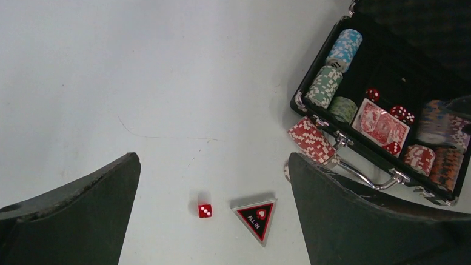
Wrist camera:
Operator: whats the distance gripper tips -> the red die located at (x=203, y=208)
I need it in m. Reply in plain English.
Robot: The separation between the fingertips and the red die located at (x=203, y=208) measures 0.226 m.
